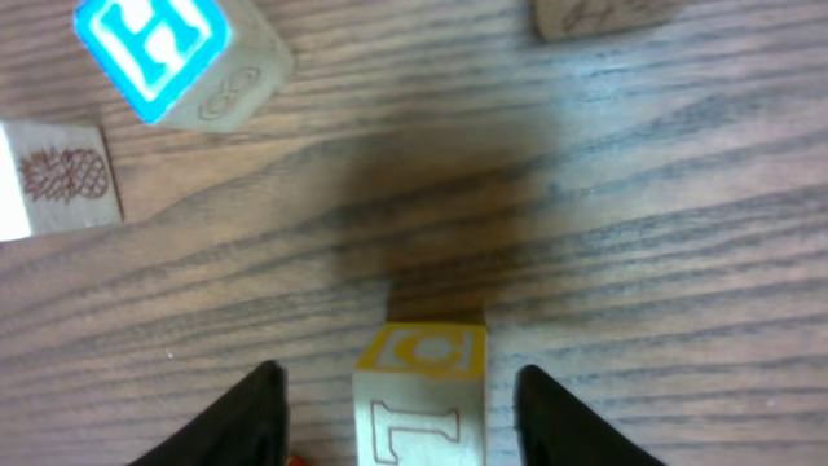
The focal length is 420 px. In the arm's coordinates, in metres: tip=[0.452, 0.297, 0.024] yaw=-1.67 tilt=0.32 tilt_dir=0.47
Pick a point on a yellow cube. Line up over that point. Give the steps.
Yellow cube: pixel (421, 366)
Where the gripper would land: (409, 385)
Gap right in the picture ~ 0.003 m
Gap up in the picture ~ 0.004 m
Picture right, in the arm's axes = (cos(yaw), sin(yaw)) = (cos(-1.67), sin(-1.67)) = (-0.099, -0.995)
Picture up, in the arm's axes = (-sin(yaw), cos(yaw)) = (0.995, -0.099)
Move = gap right * picture right + gap up * picture up = 0.003 * (-0.099, -0.995) + 0.004 * (0.995, -0.099) = (0.004, -0.003) m
Target = tip + move = (0.452, 0.297) + (0.004, -0.003) = (0.456, 0.294) m
Distance to move = sqrt(0.004**2 + (-0.003)**2) = 0.005 m
Lined up to begin with (within 0.02 m)? 0.005 < 0.02, so yes
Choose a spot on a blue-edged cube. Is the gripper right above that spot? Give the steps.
Blue-edged cube: pixel (194, 58)
Where the gripper would land: (409, 385)
Gap right in the picture ~ -0.048 m
Gap up in the picture ~ 0.072 m
Picture right, in the arm's axes = (cos(yaw), sin(yaw)) = (cos(-1.67), sin(-1.67)) = (-0.099, -0.995)
Picture up, in the arm's axes = (-sin(yaw), cos(yaw)) = (0.995, -0.099)
Move = gap right * picture right + gap up * picture up = -0.048 * (-0.099, -0.995) + 0.072 * (0.995, -0.099) = (0.076, 0.041) m
Target = tip + move = (0.452, 0.297) + (0.076, 0.041) = (0.528, 0.338) m
Distance to move = sqrt(0.076**2 + 0.041**2) = 0.086 m
Lined up (within 0.02 m)? 0.086 >= 0.02, so no
